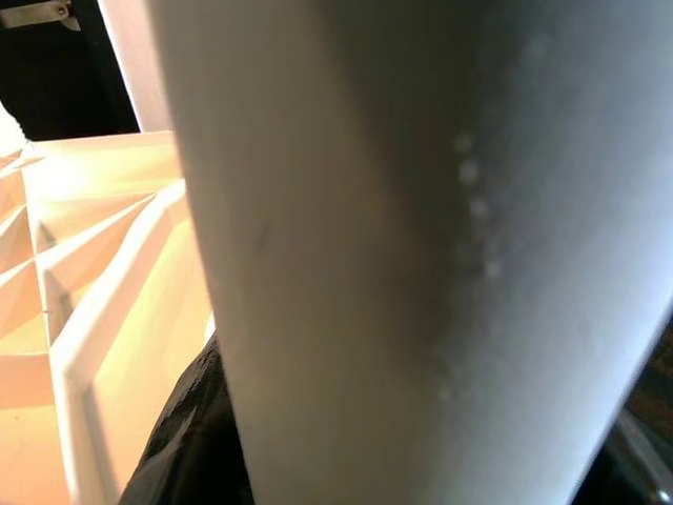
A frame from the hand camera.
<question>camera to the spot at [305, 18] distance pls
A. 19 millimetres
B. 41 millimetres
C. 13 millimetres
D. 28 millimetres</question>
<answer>B</answer>
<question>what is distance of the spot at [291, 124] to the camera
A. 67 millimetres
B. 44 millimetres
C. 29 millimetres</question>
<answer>B</answer>
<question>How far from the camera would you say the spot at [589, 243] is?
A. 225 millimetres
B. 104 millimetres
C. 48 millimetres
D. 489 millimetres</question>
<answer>C</answer>
